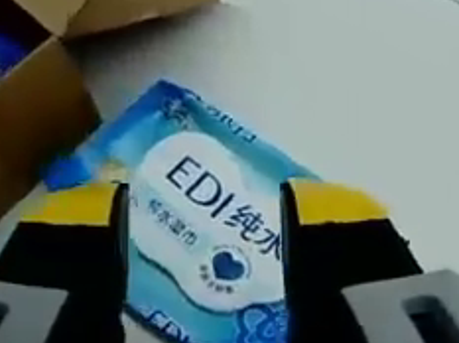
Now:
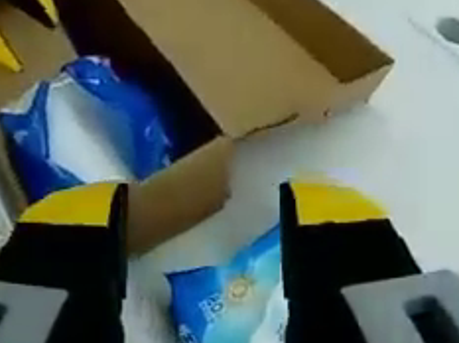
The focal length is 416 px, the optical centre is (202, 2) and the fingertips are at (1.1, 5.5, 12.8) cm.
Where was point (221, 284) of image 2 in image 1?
[90, 170]
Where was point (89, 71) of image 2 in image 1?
out of view
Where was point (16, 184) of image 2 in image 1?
out of view
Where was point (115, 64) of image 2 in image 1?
out of view
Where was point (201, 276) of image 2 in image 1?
[68, 165]
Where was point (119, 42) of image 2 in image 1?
out of view
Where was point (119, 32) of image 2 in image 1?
out of view
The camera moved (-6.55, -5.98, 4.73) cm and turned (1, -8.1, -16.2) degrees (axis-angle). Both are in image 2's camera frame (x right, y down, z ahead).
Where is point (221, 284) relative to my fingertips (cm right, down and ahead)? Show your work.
In image 1: (90, 170)
Lens distortion: too large to triangulate
Estimated depth: about 17.1 cm
Right of the camera: about 1.0 cm
Down from the camera: about 13.9 cm
Offset = (right, down, depth) - fingertips = (1.0, 13.9, 17.1) - (1.1, 5.5, 12.8) = (-0.1, 8.4, 4.3) cm
Between the fingers? no
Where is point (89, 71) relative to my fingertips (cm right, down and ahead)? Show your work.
In image 1: out of view, so can't triangulate
Estimated depth: about 26.7 cm
Right of the camera: about -7.5 cm
Down from the camera: about 4.6 cm
Offset = (right, down, depth) - fingertips = (-7.5, 4.6, 26.7) - (1.1, 5.5, 12.8) = (-8.6, -0.9, 13.9) cm
Between the fingers? no
